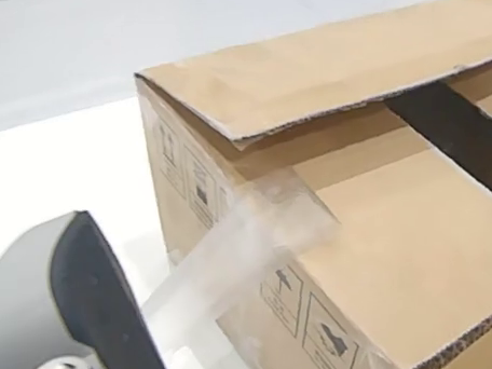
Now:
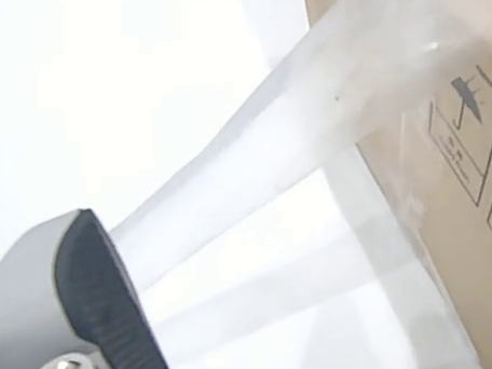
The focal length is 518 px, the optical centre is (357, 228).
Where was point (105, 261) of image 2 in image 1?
on the gripper
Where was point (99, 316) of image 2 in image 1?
on the gripper
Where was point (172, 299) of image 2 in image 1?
out of view
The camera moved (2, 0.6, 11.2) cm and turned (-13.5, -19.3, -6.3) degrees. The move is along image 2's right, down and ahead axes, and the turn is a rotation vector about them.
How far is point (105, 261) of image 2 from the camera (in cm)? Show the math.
In image 1: it moves with the camera, so can't triangulate
Depth by eye ≈ 10.2 cm
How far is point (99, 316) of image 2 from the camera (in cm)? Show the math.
In image 1: it moves with the camera, so can't triangulate
Depth by eye ≈ 9.2 cm
